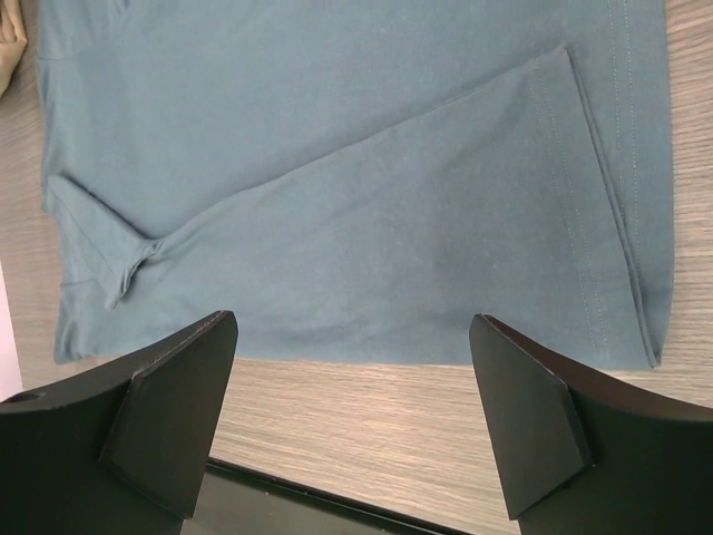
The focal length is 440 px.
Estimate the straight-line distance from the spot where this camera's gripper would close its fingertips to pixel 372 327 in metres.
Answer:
0.162

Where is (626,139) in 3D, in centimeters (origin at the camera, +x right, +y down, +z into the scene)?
(13.3, -6.3, 21.3)

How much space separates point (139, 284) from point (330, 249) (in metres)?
0.257

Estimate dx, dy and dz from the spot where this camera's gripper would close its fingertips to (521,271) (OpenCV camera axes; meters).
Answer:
(0.096, -0.015, 0.099)

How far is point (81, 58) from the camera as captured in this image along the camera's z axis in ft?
1.540

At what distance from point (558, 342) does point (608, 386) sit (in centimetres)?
17.3

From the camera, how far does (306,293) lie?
337 millimetres

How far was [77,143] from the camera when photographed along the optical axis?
0.497 m

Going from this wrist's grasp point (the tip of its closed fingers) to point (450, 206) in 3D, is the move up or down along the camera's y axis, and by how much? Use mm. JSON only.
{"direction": "up", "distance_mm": 55}

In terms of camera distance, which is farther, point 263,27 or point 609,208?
point 263,27

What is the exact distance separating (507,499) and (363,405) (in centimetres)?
21.7

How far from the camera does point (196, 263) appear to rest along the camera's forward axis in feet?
1.330

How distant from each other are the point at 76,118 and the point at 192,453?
0.519 meters

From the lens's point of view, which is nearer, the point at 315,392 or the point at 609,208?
the point at 609,208

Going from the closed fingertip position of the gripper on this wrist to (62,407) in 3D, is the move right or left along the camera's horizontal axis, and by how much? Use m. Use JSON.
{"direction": "left", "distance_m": 0.041}

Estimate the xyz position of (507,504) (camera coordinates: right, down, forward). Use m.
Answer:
(0.038, 0.061, 0.111)

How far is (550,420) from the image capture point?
87 mm

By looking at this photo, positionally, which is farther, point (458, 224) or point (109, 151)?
point (109, 151)

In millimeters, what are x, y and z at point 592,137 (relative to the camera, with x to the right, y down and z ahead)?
(120, -66, 222)

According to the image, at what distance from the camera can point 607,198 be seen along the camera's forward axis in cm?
22.1

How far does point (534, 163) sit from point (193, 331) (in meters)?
0.200

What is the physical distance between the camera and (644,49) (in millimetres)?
205

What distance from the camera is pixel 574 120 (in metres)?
0.224

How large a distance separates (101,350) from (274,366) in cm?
29.1

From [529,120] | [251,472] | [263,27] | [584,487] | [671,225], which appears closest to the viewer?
[584,487]

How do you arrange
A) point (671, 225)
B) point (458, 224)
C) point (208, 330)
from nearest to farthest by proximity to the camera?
point (208, 330) → point (671, 225) → point (458, 224)

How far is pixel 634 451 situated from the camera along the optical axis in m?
0.061
